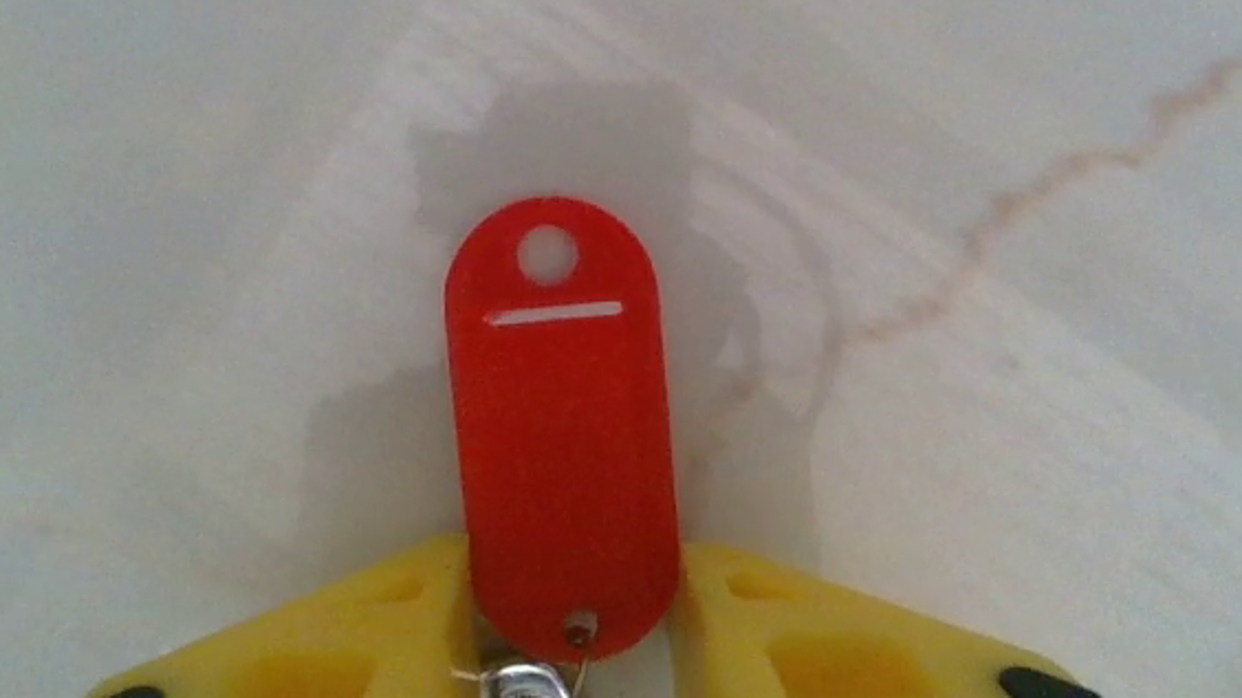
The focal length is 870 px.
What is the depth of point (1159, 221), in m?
0.090
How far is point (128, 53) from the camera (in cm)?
8.6
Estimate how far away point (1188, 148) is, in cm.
8.9
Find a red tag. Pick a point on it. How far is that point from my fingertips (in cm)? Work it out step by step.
Where the fingertips would meet: pixel (579, 587), depth ≈ 9.4 cm
Red tag: pixel (564, 399), depth ≈ 8.3 cm
Ahead = object depth − fingertip depth = 8.3 − 9.4 = -1.1 cm
Right of the fingertips ≈ -0.2 cm
Down from the fingertips ≈ -2.2 cm
Straight-line distance = √(ahead² + right² + down²) = √((-1.1)² + (-0.2)² + (-2.2)²) = 2.5 cm
